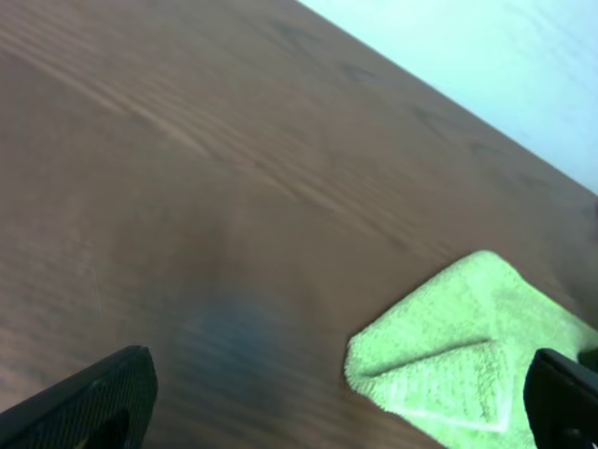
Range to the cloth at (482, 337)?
32.4 cm
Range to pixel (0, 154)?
23.7 cm
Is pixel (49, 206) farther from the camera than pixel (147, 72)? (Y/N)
N
